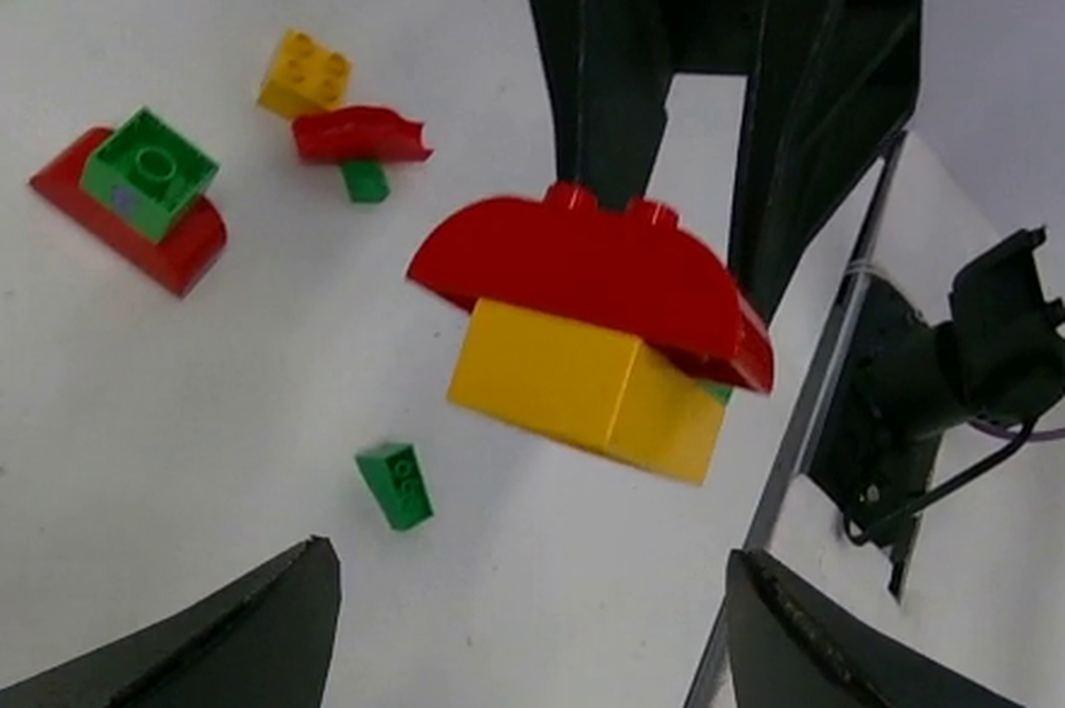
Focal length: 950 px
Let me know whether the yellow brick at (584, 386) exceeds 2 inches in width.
No.
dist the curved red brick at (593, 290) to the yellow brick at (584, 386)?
0.6 inches.
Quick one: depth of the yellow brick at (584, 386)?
6.0 inches.
